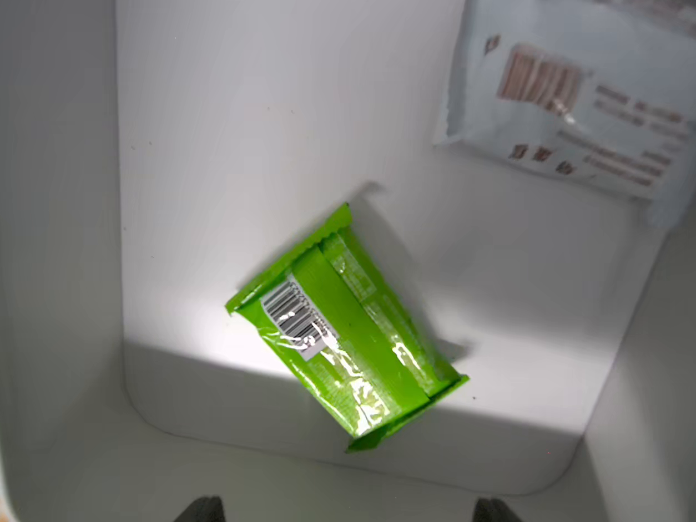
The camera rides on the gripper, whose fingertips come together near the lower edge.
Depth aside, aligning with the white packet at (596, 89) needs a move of 6.5 centimeters right and 9.2 centimeters up.
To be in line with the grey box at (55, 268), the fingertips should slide 8.6 centimeters left.
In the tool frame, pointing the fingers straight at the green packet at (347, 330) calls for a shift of 0.3 centimeters left and 2.5 centimeters up.
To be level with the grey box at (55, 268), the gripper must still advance 3.6 centimeters.
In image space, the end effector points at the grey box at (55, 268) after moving up.
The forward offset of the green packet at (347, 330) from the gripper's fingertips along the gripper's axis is 4.6 centimeters.
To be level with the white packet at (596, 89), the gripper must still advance 5.2 centimeters.
